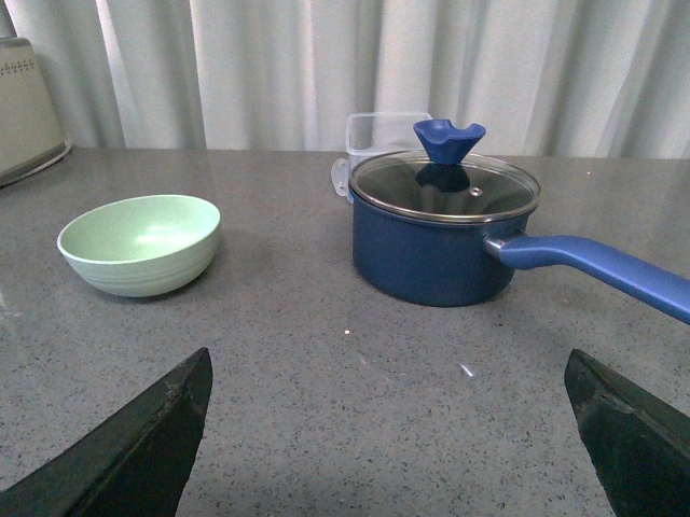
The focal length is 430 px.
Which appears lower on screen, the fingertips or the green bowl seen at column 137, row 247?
The fingertips are lower in the picture.
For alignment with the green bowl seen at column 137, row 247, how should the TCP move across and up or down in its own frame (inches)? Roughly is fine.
Move 9 inches to the left and 5 inches down.
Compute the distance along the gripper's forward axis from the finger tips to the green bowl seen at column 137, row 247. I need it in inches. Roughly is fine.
I'd say 12 inches.
